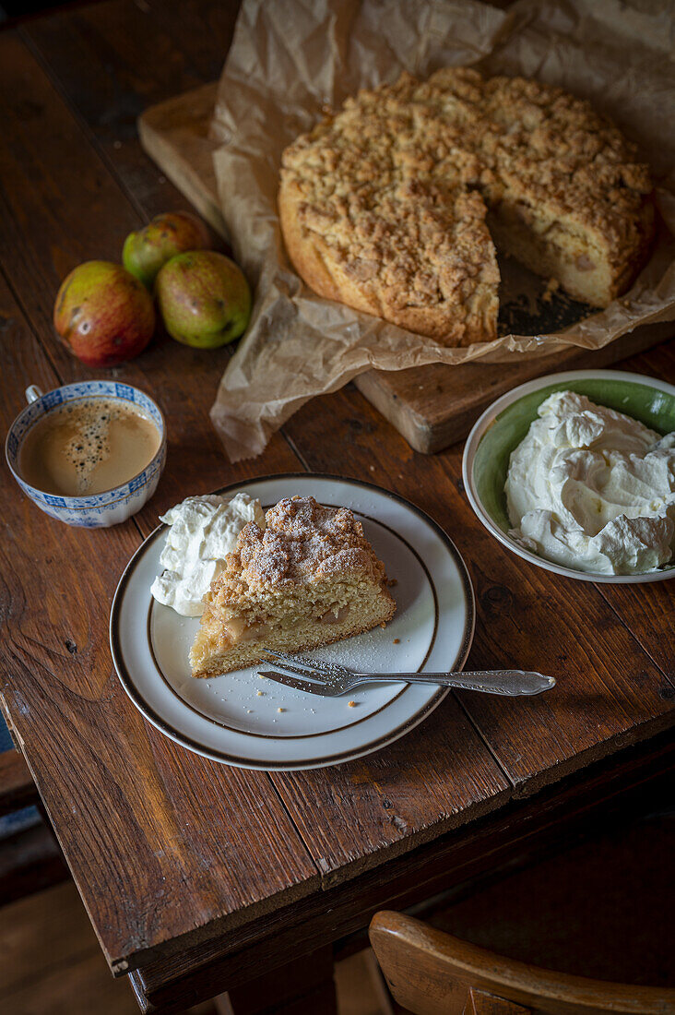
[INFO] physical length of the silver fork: 15.2 centimetres.
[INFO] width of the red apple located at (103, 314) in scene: 6.2 centimetres.
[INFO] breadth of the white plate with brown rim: 18.5 centimetres.
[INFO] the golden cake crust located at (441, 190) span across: 24.7 centimetres.
